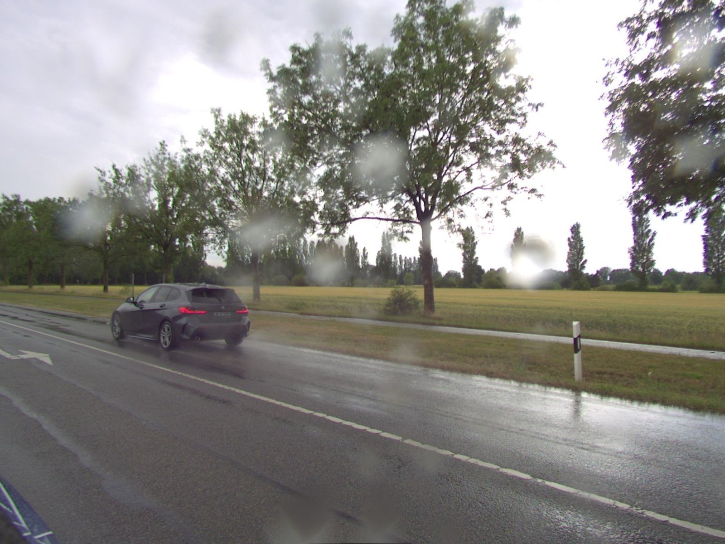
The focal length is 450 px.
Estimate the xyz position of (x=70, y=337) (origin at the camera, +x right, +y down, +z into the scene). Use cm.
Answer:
(-772, 168, 1200)

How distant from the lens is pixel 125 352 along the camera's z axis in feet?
30.5

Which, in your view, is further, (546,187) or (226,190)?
(226,190)

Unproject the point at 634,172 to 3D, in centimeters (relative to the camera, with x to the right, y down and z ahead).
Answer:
(807, -289, 1336)

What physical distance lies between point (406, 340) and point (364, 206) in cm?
1009

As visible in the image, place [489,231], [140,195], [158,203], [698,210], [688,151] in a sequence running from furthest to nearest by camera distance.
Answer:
1. [158,203]
2. [140,195]
3. [489,231]
4. [698,210]
5. [688,151]

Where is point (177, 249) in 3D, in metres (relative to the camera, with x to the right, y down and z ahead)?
(-15.26, -1.85, 37.32)

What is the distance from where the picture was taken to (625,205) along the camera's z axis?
12895 mm

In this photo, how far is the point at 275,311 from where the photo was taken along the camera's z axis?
9.08 metres

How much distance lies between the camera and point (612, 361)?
942 centimetres

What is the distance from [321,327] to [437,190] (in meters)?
6.16

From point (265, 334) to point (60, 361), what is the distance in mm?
3683

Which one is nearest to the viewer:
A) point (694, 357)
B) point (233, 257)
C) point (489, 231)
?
point (694, 357)

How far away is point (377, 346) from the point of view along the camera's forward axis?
38.3 ft

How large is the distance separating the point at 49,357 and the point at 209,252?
70.7ft

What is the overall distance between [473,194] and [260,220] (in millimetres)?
13064

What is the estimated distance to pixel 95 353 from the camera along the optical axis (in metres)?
9.07

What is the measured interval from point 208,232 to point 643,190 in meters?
23.4

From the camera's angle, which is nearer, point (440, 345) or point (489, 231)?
point (440, 345)

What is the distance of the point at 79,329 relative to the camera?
14.4 metres

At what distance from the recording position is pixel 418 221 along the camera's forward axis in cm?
2058

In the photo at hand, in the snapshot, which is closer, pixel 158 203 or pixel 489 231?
pixel 489 231

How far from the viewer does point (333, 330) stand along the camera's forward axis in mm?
15088
